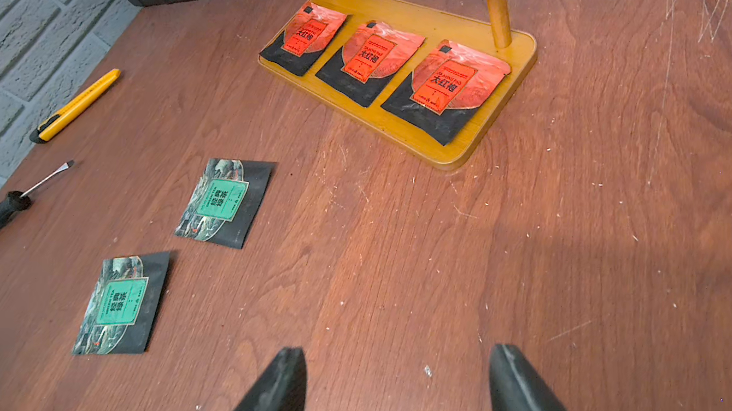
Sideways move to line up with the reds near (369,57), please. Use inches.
1.3in to the left

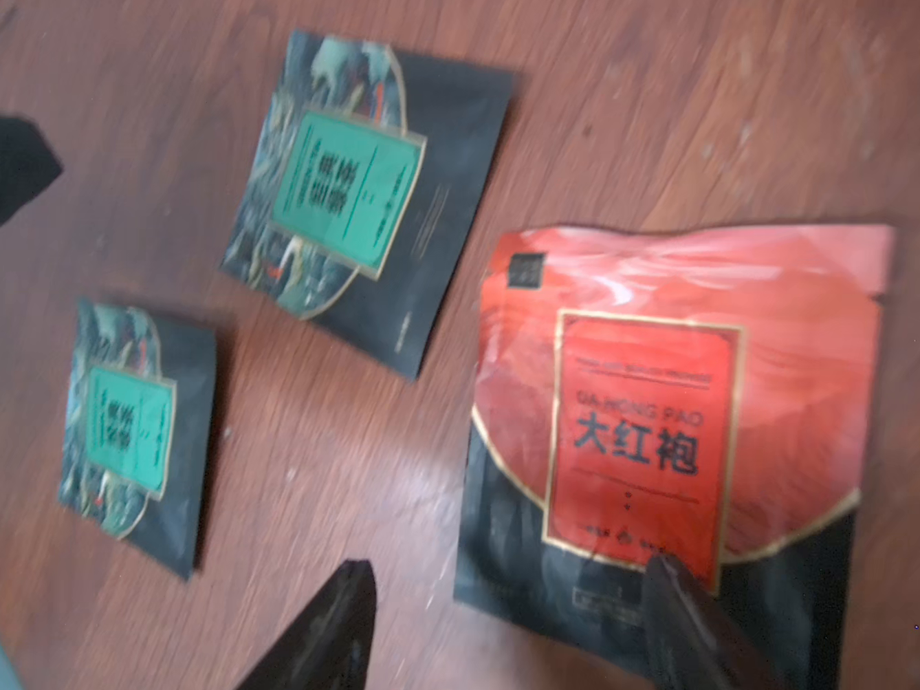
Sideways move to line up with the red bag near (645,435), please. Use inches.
1.1in to the right

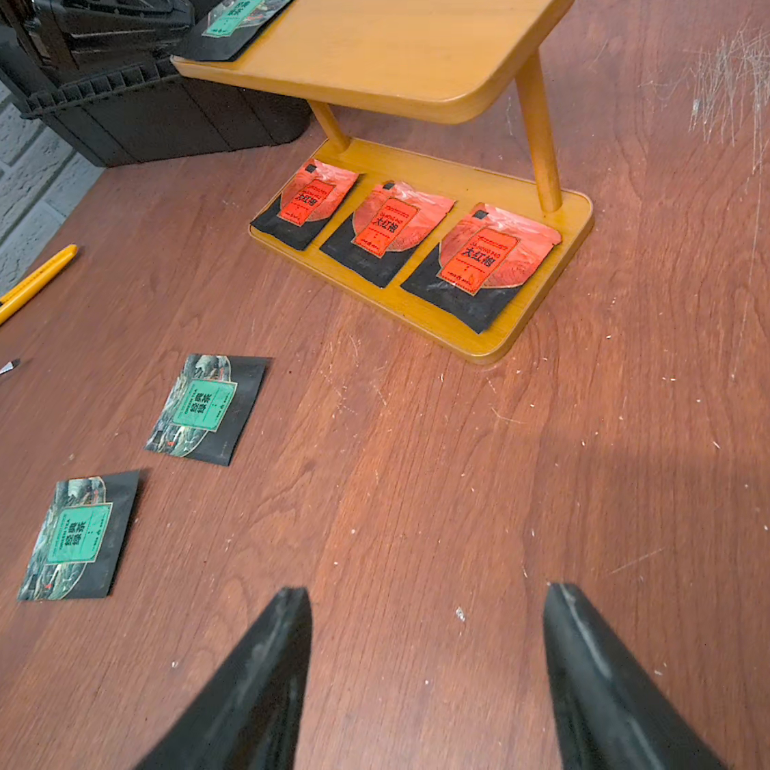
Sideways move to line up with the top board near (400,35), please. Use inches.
0.6in to the left

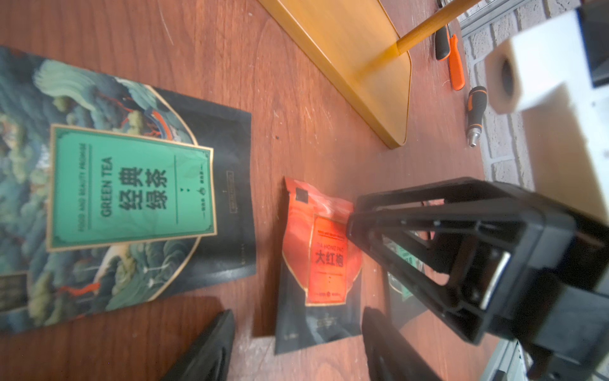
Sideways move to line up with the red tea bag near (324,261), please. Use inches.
0.6in to the right

